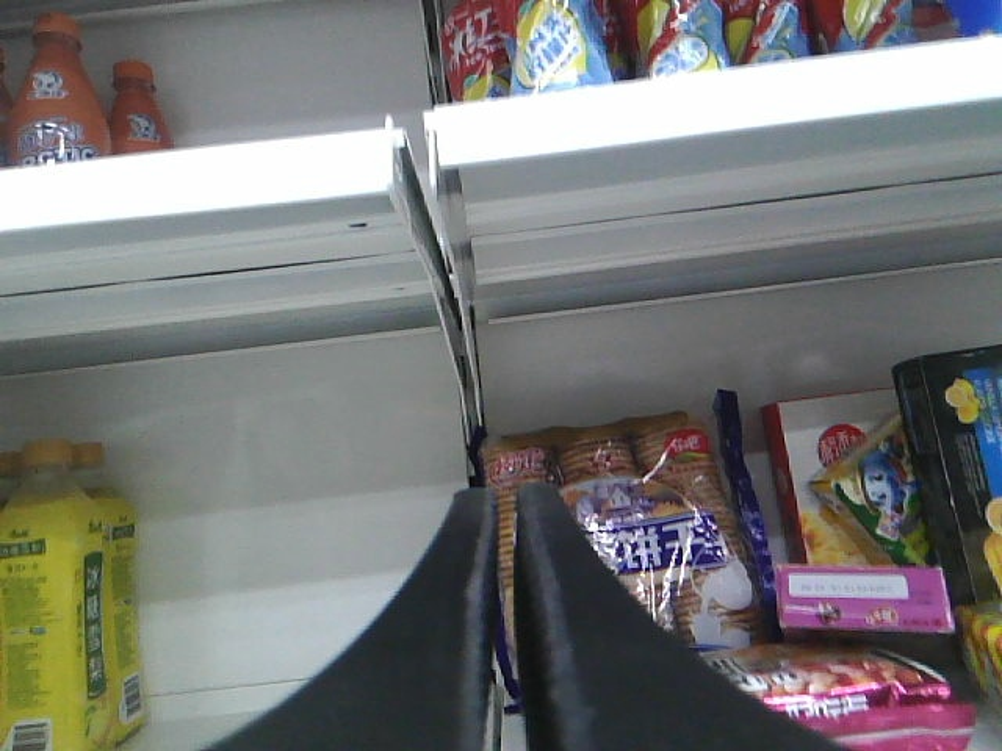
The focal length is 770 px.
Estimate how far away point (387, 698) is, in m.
0.064
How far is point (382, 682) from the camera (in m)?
0.067
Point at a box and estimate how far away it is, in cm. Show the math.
Position in the image: (843, 598)
Opposite edges: (865, 629), (866, 566)
Span in pixels = sqrt((866 - 865)**2 + (629 - 566)**2) = 63 px
Actual span ~ 3.3 cm
Distance = focal length * actual span / span in pixels = 770 * 3.3 / 63 = 40.3 cm
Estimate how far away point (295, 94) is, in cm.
66.6
